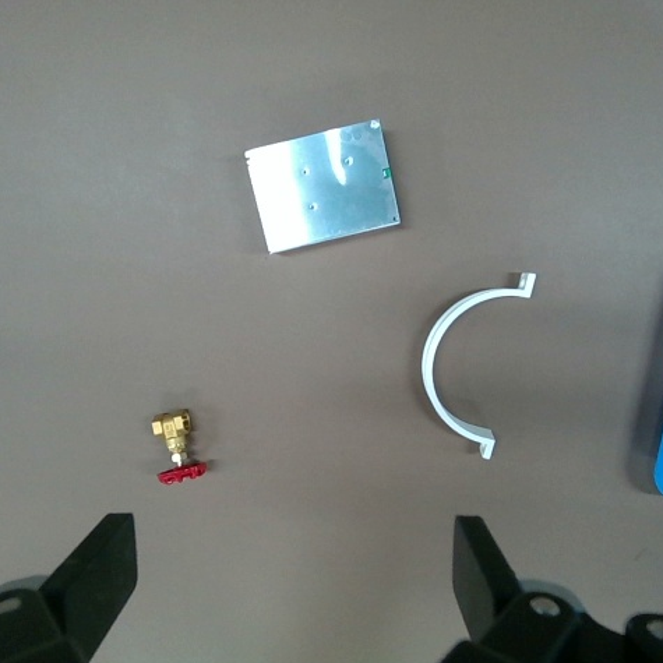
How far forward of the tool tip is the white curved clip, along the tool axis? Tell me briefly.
40.1cm in the pointing direction.
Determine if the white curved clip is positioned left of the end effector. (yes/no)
no
